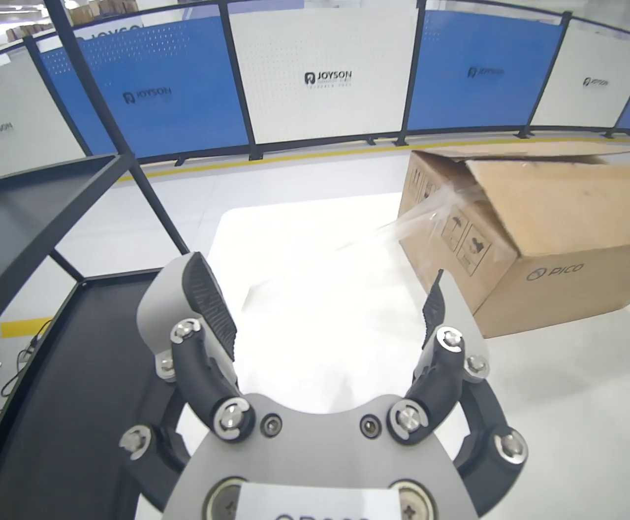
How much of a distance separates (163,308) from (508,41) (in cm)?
319.4

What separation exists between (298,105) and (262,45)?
0.509 metres

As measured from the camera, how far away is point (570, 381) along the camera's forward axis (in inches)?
10.35

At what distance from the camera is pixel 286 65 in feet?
6.096

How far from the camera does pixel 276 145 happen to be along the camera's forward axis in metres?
2.293

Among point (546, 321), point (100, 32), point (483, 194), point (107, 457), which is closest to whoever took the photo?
point (483, 194)

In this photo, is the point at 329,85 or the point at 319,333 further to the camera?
the point at 329,85

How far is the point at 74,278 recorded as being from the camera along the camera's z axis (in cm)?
65.2

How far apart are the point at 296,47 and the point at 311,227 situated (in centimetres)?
206.9

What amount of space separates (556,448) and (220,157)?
2.773 meters

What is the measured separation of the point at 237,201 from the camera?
5.823ft

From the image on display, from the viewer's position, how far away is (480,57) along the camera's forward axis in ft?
6.413

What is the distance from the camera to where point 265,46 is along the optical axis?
5.740ft

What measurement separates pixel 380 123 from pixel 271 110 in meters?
1.052

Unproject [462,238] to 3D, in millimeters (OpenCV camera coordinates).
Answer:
(158, -25, 261)

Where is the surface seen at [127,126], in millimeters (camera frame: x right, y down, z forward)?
(-1702, -1169, 1943)

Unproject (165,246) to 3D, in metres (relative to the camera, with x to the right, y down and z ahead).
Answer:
(-0.942, -0.082, 1.389)

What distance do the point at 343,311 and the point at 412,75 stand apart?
2.516 m

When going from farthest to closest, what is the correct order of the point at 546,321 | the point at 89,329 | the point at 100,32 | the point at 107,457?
the point at 100,32 → the point at 89,329 → the point at 107,457 → the point at 546,321

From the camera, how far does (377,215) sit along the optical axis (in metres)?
0.517

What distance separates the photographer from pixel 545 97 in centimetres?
225.4

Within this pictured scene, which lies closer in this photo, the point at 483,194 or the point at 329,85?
the point at 483,194
